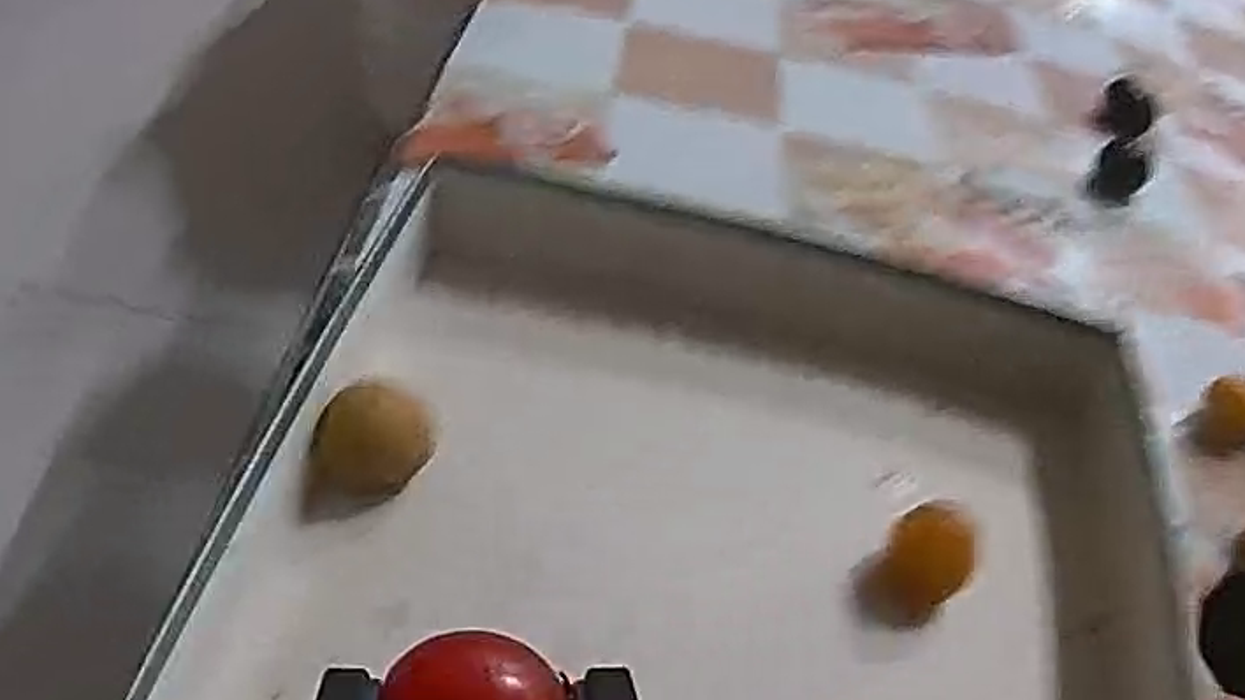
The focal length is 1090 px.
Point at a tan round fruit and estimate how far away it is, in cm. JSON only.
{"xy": [375, 431], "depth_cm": 25.1}
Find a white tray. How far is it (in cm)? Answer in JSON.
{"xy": [688, 422], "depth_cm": 28.3}
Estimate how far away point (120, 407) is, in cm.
102.4
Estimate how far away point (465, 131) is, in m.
0.374
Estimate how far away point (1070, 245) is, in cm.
36.3
